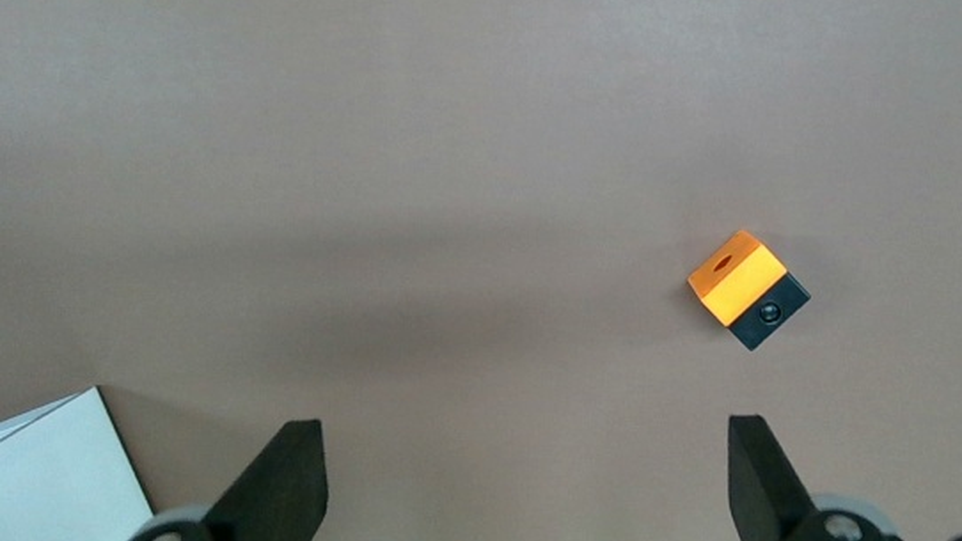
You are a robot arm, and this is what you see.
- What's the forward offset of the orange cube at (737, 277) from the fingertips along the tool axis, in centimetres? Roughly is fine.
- 41 cm
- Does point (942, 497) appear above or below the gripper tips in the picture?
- below
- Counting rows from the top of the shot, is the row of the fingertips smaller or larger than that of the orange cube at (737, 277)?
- larger
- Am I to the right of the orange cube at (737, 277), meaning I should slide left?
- no
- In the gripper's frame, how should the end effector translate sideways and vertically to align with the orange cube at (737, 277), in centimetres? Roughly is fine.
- 15 cm to the right and 7 cm down
